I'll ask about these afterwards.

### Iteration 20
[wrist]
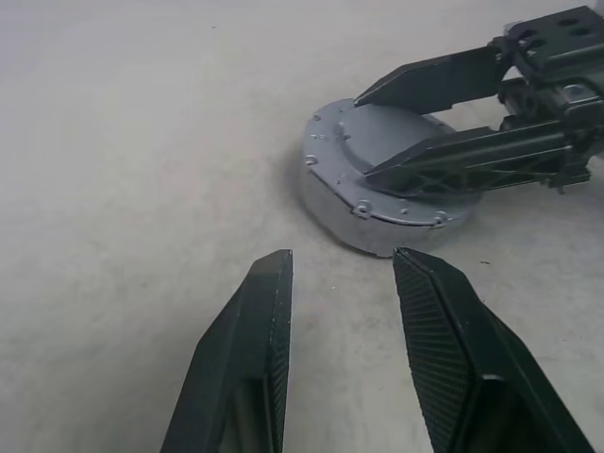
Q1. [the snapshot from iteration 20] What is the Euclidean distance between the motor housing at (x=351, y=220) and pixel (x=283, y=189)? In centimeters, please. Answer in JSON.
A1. {"estimate_cm": 4.9}

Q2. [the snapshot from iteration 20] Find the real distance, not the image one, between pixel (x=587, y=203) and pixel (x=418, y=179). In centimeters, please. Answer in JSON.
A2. {"estimate_cm": 12.9}


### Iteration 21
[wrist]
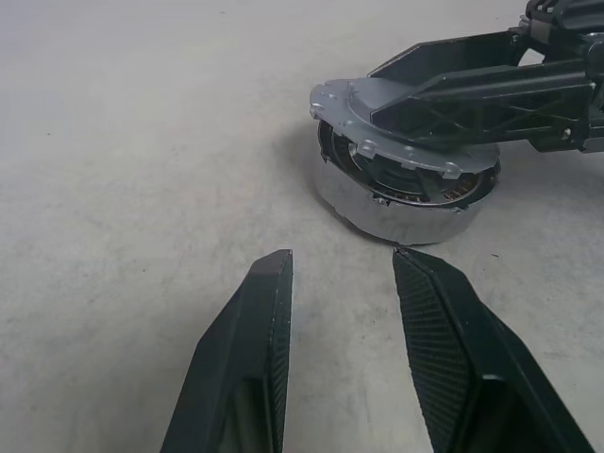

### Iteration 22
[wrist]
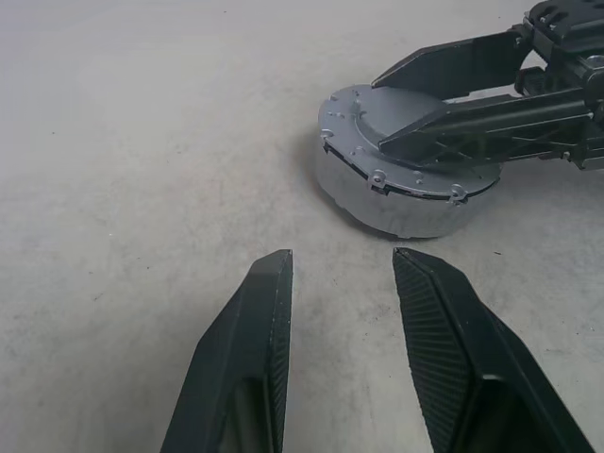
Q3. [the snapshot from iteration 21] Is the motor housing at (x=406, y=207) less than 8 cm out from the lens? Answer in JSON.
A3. {"estimate": false}

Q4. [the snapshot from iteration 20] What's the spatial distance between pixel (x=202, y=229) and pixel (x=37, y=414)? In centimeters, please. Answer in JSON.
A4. {"estimate_cm": 8.7}

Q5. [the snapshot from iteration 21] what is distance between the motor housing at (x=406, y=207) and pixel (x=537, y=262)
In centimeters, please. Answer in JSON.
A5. {"estimate_cm": 7.5}

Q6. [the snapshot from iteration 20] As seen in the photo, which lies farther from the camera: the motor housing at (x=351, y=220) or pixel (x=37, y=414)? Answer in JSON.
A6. {"estimate": "motor housing at (x=351, y=220)"}

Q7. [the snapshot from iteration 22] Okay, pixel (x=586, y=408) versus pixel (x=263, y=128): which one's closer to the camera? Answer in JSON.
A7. {"estimate": "pixel (x=586, y=408)"}

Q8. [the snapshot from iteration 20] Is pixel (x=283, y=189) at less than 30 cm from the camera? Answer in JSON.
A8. {"estimate": true}

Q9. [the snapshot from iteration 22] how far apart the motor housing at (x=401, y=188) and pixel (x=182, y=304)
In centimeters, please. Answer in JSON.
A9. {"estimate_cm": 9.2}

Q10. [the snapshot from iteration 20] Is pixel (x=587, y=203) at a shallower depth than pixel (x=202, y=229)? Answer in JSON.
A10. {"estimate": false}

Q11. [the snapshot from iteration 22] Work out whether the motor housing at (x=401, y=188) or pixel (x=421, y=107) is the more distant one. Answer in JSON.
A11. {"estimate": "pixel (x=421, y=107)"}

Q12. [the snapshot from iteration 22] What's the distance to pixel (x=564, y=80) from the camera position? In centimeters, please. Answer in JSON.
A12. {"estimate_cm": 14.0}

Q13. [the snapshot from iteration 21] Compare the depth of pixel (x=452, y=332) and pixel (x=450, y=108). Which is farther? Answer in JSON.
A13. {"estimate": "pixel (x=450, y=108)"}

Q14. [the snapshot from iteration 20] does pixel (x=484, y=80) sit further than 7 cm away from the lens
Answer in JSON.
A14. {"estimate": true}

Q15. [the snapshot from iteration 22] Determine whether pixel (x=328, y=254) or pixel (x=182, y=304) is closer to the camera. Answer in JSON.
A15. {"estimate": "pixel (x=182, y=304)"}

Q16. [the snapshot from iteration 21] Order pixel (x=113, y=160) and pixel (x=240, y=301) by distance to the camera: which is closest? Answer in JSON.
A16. {"estimate": "pixel (x=240, y=301)"}

